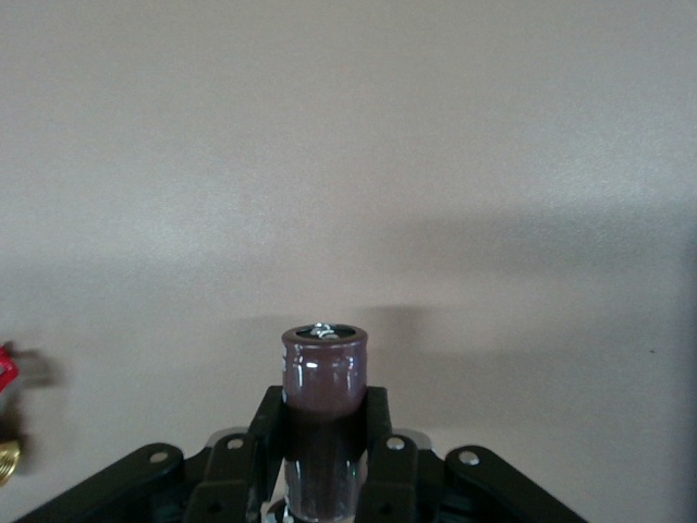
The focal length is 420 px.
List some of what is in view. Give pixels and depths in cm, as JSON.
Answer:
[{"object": "capacitor", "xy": [323, 381], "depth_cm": 12.9}]

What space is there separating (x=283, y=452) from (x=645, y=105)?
0.715ft

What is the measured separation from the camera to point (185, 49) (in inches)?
8.32

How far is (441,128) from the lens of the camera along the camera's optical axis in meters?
0.204

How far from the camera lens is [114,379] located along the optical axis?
0.754 ft

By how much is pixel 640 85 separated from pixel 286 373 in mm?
204

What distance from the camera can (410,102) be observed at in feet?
0.670

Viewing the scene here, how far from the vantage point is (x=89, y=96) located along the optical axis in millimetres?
217

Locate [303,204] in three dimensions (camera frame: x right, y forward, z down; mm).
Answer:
(-24, 213, -31)

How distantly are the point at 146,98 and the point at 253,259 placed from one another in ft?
0.325

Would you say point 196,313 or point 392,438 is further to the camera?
point 196,313

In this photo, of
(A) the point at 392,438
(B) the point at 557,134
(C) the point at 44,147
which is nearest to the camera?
(A) the point at 392,438

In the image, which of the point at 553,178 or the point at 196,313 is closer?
the point at 553,178

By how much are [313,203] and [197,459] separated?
5.09 inches

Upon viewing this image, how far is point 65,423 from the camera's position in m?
0.235

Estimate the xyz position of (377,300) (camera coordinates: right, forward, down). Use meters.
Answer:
(0.013, 0.214, 0.017)

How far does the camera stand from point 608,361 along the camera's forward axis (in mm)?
207

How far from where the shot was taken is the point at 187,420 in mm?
228
